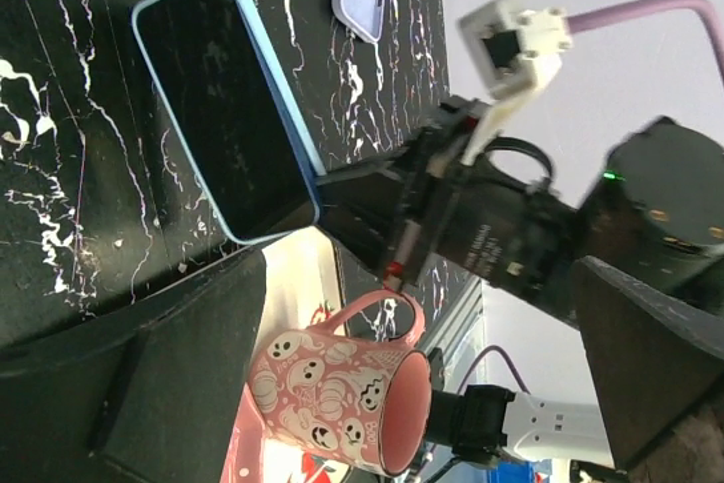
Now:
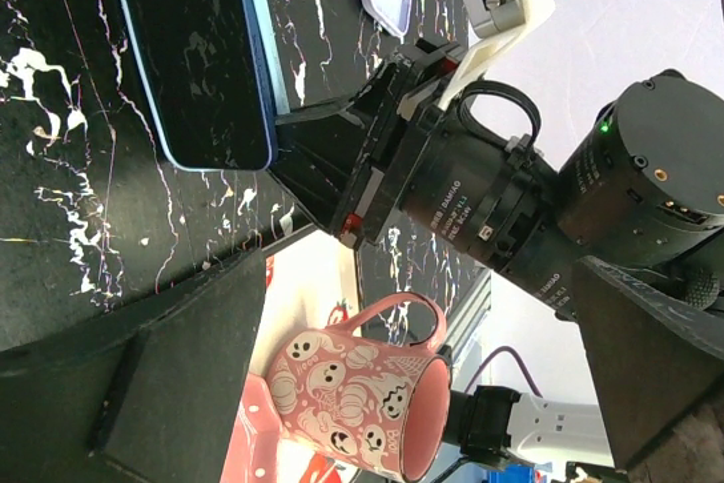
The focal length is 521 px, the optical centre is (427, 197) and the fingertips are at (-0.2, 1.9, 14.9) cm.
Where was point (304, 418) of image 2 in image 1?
[285, 415]
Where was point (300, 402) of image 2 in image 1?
[280, 400]
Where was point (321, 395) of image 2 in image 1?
[301, 392]
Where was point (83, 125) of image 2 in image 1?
[52, 130]
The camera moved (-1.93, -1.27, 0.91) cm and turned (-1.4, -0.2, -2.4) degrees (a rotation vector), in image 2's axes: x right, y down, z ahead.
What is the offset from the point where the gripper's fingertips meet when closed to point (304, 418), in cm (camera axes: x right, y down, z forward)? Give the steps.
In image 1: (285, 415)
Lens distortion: small
With the camera's turn undone = (285, 415) rotated by (1.4, 0.2, 2.4) degrees = (280, 394)
Disparity in x = 280 − 304 = -24 px
Pixels from centre = 280 − 427 = -147 px
Depth = (focal length × move right − pixels from centre × move ahead) ÷ disparity = (521 × (-1.93) − (-147) × 0.91) ÷ (-24) = (-1005.53 − (-133.77)) ÷ (-24) = -871.76 ÷ (-24) = 36.3 cm
Right of the camera ≈ -8.8 cm
Down from the camera ≈ 15.5 cm
Offset = (right, down, depth) − fingertips = (-8.8, 15.5, 36.3) − (-0.2, 1.9, 14.9) = (-8.6, 13.6, 21.4) cm
Between the fingers? no
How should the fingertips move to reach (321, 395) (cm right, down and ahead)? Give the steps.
In image 1: (301, 392)
Lens distortion: small
With the camera's turn undone = (301, 392) rotated by (1.4, 0.2, 2.4) degrees = (296, 372)
Disparity in x = 296 − 321 = -25 px
Pixels from centre = 296 − 427 = -131 px
Depth = (focal length × move right − pixels from centre × move ahead) ÷ disparity = (521 × (-1.93) − (-131) × 0.91) ÷ (-25) = (-1005.53 − (-119.21)) ÷ (-25) = -886.32 ÷ (-25) = 35.5 cm
Right of the camera = (x − centre x) × depth ÷ focal length = (321 − 427) × 35.5 ÷ 521 = -7.2 cm
Down from the camera = (y − centre y) × depth ÷ focal length = (395 − 197) × 35.5 ÷ 521 = 13.5 cm
Offset = (right, down, depth) − fingertips = (-7.2, 13.5, 35.5) − (-0.2, 1.9, 14.9) = (-7.0, 11.6, 20.6) cm
Between the fingers? no
